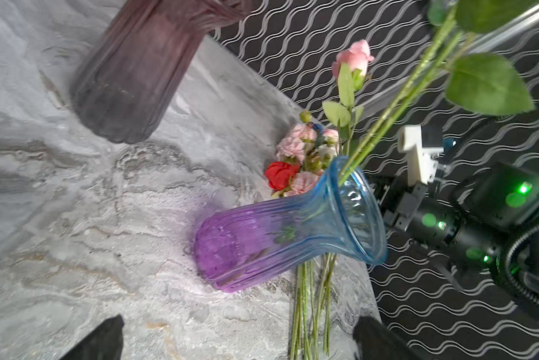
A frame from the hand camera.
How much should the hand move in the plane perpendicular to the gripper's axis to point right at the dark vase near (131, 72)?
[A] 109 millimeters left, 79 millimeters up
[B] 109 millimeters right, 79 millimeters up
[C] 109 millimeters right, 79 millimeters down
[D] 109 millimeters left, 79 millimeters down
A
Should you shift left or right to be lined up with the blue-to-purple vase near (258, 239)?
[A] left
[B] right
B
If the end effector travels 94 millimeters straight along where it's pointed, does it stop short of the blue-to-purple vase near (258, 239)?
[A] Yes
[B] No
A
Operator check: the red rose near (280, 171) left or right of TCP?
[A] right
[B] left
A
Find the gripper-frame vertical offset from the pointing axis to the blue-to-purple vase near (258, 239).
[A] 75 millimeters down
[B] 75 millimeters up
A
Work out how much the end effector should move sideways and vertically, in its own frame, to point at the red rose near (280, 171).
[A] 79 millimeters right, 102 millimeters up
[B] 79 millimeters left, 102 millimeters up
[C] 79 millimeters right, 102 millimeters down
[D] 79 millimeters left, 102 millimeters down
C
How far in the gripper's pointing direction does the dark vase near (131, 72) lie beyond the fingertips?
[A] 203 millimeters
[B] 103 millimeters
A
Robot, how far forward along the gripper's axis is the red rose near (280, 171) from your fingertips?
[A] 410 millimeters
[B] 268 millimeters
A
